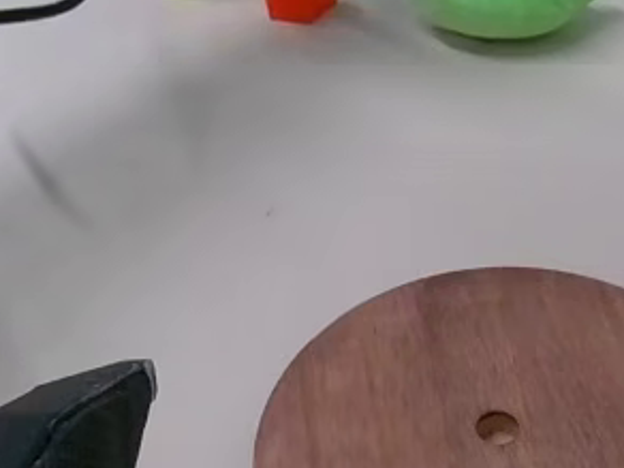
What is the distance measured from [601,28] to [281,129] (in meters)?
0.17

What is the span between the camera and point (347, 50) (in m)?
0.45

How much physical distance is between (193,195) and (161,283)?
2.28 inches

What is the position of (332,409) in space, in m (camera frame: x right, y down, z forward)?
(0.006, 0.051, 0.243)

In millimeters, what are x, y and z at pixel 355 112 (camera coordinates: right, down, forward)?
(22, -56, 399)

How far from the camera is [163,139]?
0.41 m

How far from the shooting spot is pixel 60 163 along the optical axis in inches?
16.06

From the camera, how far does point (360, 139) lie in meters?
0.38

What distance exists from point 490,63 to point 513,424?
0.769ft

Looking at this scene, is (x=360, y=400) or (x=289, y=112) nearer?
(x=360, y=400)

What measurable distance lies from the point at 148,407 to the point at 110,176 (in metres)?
0.30

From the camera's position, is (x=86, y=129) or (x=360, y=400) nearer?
(x=360, y=400)

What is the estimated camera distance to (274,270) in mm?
311

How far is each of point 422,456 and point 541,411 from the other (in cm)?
3.6

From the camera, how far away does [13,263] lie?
0.35 metres

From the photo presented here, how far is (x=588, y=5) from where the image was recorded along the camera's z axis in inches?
17.64

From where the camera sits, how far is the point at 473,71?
16.20 inches

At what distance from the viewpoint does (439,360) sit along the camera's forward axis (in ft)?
0.82

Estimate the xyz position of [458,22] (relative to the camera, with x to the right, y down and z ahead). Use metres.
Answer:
(0.072, -0.102, 0.415)

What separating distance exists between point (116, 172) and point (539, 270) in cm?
20.5
